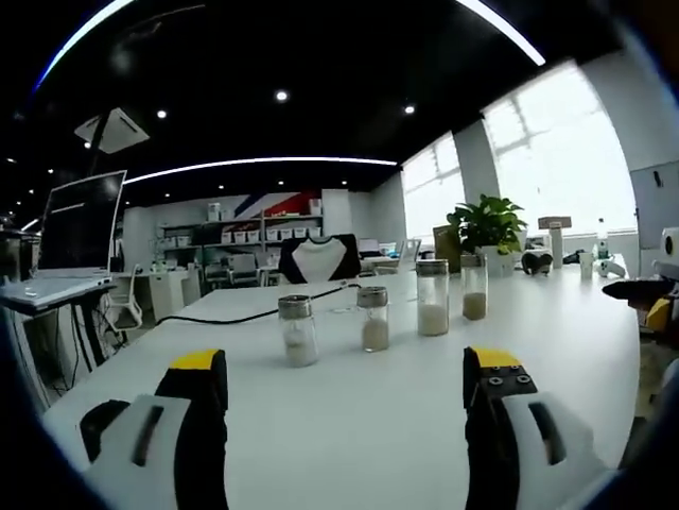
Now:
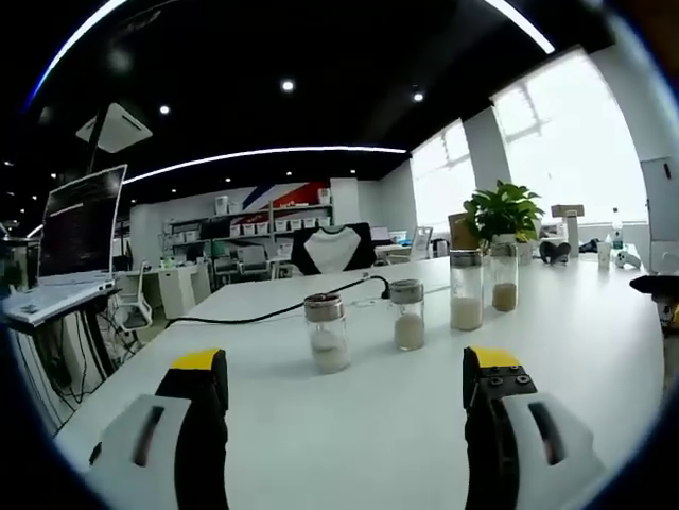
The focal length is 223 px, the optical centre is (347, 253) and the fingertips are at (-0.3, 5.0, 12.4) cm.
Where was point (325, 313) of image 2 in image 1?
[295, 312]
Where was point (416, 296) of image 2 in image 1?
[380, 301]
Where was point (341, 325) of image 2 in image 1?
[310, 324]
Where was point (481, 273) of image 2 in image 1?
[446, 282]
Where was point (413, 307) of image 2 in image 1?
[379, 312]
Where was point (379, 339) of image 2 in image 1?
[349, 341]
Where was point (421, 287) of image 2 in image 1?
[385, 293]
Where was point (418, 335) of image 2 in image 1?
[383, 337]
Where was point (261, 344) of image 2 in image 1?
[243, 342]
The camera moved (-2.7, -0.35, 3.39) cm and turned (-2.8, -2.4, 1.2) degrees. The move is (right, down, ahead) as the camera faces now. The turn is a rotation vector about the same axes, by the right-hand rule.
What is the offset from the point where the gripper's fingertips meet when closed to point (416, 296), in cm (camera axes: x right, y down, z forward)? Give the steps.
In image 1: (380, 301)
Lens distortion: too large to triangulate
Depth by eye ≈ 26.4 cm
Right of the camera ≈ 8.6 cm
Down from the camera ≈ 5.3 cm
From the fingertips = (right, down, depth) - fingertips = (8.6, 5.3, 26.4) - (-0.3, 5.0, 12.4) = (8.9, 0.3, 14.0) cm
Between the fingers? no
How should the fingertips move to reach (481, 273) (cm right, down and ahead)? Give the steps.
In image 1: (446, 282)
Lens distortion: too large to triangulate
Depth by eye ≈ 28.6 cm
Right of the camera ≈ 19.8 cm
Down from the camera ≈ 2.9 cm
From the fingertips = (right, down, depth) - fingertips = (19.8, 2.9, 28.6) - (-0.3, 5.0, 12.4) = (20.1, -2.1, 16.2) cm
Between the fingers? no
